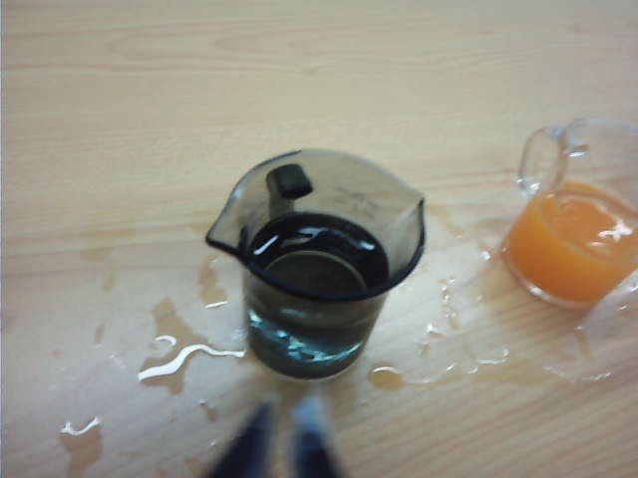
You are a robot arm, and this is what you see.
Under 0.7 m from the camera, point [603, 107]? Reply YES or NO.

YES.

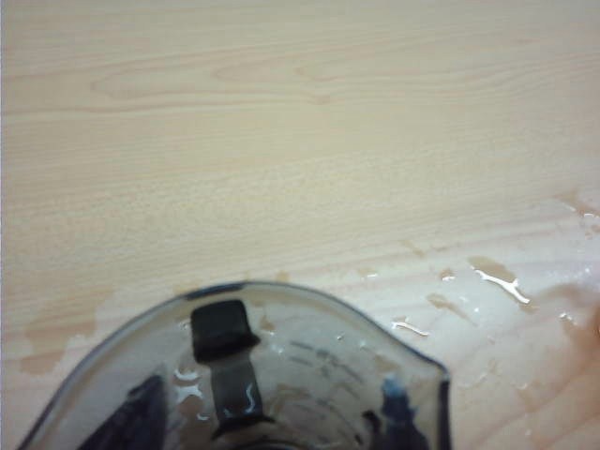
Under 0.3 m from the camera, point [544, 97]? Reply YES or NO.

YES.

